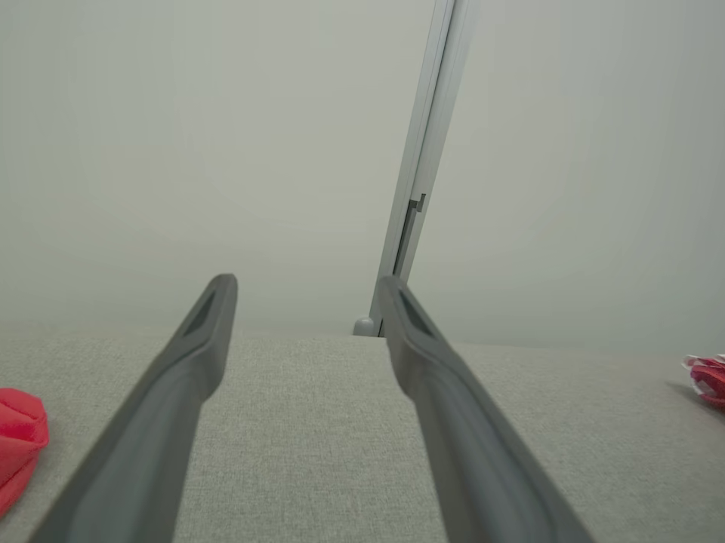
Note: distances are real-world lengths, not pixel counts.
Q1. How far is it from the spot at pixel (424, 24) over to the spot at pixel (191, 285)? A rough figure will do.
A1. 59 centimeters.

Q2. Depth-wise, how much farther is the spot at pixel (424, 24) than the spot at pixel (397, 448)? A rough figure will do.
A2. 28 centimeters.

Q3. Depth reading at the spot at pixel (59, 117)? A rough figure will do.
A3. 51 centimeters.

